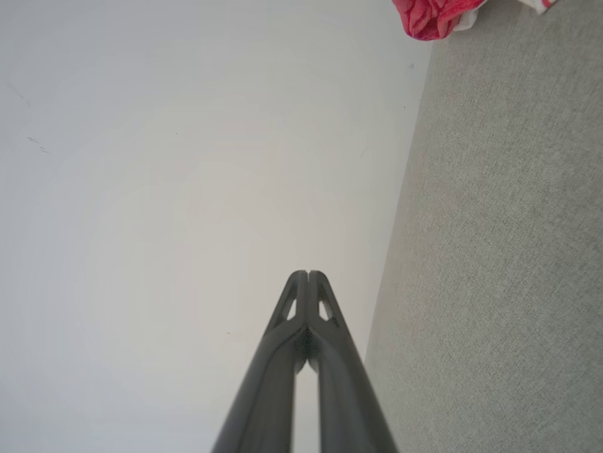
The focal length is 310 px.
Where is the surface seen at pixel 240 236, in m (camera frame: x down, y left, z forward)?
(0.021, 0.133, 0.683)

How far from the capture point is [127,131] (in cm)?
56.4

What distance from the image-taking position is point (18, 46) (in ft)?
1.556

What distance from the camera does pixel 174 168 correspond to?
0.618 m

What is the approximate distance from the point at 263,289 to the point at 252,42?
500 mm

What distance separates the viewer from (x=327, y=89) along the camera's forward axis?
566 mm

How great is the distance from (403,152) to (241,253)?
0.402 meters

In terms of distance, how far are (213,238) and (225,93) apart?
29.0cm

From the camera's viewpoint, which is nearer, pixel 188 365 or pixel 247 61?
pixel 247 61

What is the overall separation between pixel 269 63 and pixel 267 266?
1.331 ft

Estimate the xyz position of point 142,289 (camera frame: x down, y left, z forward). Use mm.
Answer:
(135, 343, 662)

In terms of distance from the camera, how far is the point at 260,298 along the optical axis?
74.8 cm

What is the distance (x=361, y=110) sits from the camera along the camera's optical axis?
0.582m

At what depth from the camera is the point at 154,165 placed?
2.009 ft

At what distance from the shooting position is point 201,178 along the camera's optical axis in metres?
0.628

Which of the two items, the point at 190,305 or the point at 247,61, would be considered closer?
the point at 247,61

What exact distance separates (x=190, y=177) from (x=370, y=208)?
0.375m

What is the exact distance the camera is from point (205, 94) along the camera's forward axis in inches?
22.28

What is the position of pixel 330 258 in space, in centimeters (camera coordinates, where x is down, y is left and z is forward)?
(7.5, -6.8, 72.0)

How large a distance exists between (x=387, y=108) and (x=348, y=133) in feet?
0.266

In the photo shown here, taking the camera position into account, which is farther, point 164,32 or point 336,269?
point 336,269
